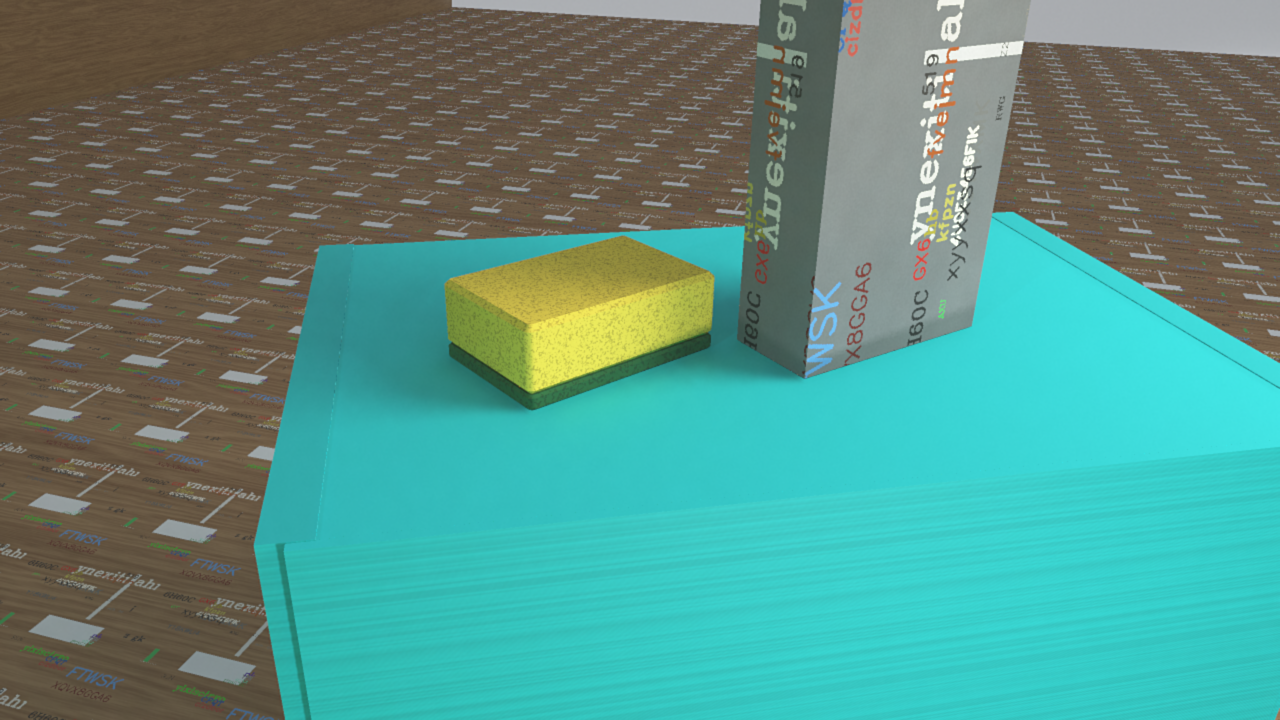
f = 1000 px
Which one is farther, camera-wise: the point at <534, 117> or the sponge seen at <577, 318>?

point at <534, 117>

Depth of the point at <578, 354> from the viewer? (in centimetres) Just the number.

34.7

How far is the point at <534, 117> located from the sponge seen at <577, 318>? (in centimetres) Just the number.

262.9

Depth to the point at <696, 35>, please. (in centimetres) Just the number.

437.2

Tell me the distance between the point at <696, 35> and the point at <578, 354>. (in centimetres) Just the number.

427.5

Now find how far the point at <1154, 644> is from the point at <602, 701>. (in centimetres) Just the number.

20.3

